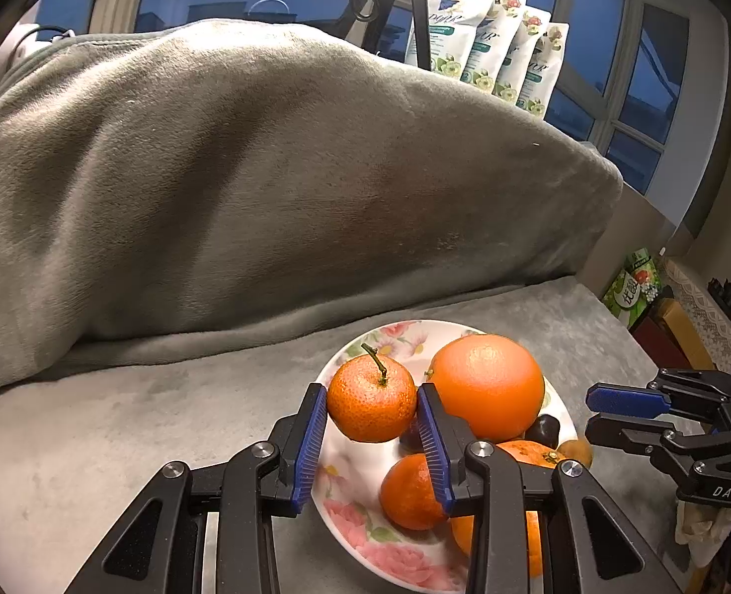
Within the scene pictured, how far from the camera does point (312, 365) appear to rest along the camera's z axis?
0.666 ft

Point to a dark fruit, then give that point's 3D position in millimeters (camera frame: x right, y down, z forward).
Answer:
(542, 428), at (108, 79, 151)

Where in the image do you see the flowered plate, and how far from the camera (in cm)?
[344,485], 12.7 cm

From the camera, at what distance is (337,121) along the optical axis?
0.462ft

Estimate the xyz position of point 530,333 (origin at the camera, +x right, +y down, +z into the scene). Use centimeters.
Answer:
(16.6, 3.5, 27.3)

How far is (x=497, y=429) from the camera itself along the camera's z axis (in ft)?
0.48

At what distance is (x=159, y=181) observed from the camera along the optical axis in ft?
0.38

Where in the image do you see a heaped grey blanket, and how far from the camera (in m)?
(279,182), 0.153 m

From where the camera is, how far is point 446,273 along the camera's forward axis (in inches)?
11.00

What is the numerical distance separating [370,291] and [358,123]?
139 millimetres

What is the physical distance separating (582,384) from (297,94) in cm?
32.0

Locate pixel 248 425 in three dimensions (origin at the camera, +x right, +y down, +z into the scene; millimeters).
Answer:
(-69, 75, 159)

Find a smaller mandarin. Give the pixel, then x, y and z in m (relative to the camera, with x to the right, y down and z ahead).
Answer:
(408, 490), at (0.019, 0.088, 0.118)

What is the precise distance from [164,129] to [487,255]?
282 mm

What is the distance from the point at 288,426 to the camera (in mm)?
90

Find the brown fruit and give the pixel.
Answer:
(575,453)

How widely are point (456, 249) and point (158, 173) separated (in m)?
0.24

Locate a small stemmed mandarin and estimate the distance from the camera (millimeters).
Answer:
(371, 403), 104 millimeters

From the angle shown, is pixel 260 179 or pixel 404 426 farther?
pixel 260 179

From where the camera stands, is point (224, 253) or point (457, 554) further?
point (224, 253)

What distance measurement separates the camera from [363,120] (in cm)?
14.4

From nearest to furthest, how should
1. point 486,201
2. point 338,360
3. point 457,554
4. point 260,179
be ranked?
point 457,554
point 260,179
point 338,360
point 486,201

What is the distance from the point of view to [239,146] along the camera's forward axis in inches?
5.25
